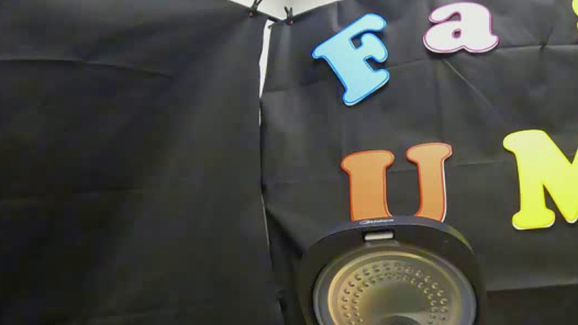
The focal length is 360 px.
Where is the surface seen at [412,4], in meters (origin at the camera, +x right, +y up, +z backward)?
(0.344, 0.620, -1.031)

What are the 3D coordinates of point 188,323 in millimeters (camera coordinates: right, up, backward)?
(-303, -441, -820)

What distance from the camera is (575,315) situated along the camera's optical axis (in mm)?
527

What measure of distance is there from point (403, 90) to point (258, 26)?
667mm

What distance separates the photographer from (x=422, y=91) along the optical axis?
90.6 cm

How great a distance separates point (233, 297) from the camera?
0.91 meters

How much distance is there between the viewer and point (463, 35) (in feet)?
2.91

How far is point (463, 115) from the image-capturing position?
0.82 metres

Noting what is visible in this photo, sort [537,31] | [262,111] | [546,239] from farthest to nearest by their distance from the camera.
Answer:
[262,111] > [537,31] > [546,239]

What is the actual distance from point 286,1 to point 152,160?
975 millimetres

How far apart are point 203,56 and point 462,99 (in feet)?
2.65

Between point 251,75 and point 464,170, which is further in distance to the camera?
point 251,75

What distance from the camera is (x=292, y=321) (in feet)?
3.10

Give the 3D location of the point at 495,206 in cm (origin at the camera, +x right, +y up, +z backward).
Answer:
(47.8, -10.9, -71.1)

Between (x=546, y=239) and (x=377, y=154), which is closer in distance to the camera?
(x=546, y=239)

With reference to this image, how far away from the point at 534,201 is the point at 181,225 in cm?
90.0

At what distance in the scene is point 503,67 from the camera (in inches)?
31.55

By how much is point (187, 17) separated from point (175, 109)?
388mm

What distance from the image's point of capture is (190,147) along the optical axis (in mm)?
996

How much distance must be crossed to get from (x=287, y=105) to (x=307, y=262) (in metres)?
0.82

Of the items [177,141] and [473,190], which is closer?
[473,190]

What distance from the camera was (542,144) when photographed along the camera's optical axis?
2.253 ft

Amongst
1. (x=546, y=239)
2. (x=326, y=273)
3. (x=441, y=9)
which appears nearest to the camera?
(x=326, y=273)
